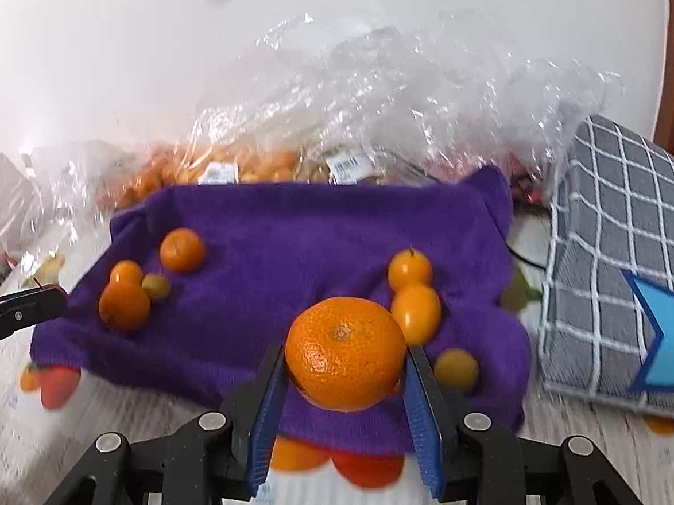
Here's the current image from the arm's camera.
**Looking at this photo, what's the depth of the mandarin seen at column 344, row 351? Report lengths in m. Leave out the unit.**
0.104

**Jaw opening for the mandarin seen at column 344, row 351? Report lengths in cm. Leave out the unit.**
3.8

